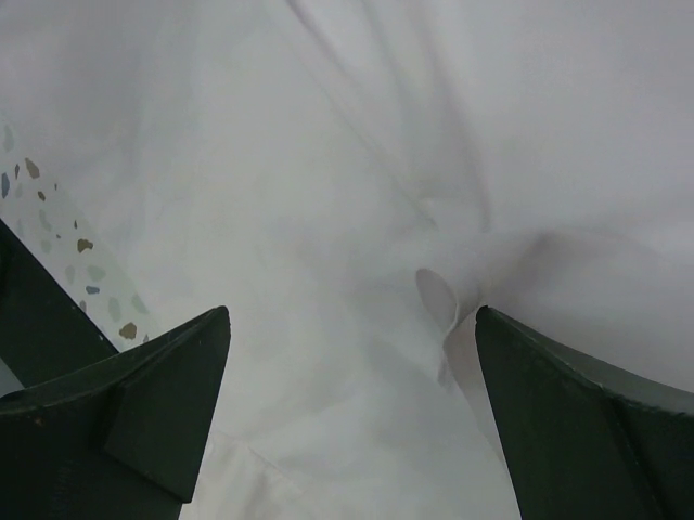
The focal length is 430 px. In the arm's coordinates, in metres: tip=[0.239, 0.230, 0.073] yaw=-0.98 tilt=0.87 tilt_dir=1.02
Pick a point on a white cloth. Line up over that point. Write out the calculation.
White cloth: pixel (271, 157)
Where the gripper would land: (411, 290)
Gap right in the image ≈ -0.079 m
Gap up in the image ≈ 0.067 m
Image right, in the arm's axes = (cos(yaw), sin(yaw)) = (cos(-0.98), sin(-0.98)) = (0.557, -0.830)
Image up, in the arm's axes = (-sin(yaw), cos(yaw)) = (0.830, 0.557)
Move = gap right × image right + gap up × image up = -0.079 × (0.557, -0.830) + 0.067 × (0.830, 0.557) = (0.012, 0.103) m
Goal = tip + move = (0.239, 0.230) + (0.012, 0.103) = (0.251, 0.333) m
Distance to move = √(0.012² + 0.103²) = 0.104 m
Lined up to begin with (within 0.02 m)? 0.104 ≥ 0.02, so no
